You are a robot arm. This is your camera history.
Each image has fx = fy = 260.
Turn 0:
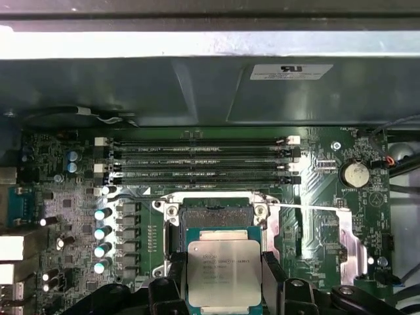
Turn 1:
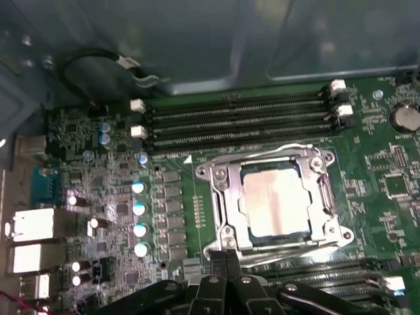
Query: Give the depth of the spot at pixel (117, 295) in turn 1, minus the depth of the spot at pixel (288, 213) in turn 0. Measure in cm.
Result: -4 centimeters.
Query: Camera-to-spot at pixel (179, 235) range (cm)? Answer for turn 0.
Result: 21 centimeters.
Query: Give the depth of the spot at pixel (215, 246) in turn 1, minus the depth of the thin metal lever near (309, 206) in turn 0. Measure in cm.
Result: -4 centimeters.
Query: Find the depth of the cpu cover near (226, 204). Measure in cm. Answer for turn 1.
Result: 18 centimeters.
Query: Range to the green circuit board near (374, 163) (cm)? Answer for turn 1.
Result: 19 centimeters.
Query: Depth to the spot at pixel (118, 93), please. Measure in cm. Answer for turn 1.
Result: 19 centimeters.
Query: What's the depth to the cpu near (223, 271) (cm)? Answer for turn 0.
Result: 15 centimeters.
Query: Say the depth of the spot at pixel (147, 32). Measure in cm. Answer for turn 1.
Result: 14 centimeters.
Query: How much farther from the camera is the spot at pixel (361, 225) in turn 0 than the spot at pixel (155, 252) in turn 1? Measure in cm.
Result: 4 centimeters.
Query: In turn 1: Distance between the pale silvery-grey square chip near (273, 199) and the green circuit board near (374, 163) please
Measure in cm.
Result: 8 centimeters.
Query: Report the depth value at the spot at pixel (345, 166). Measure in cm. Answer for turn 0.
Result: 21 centimeters.
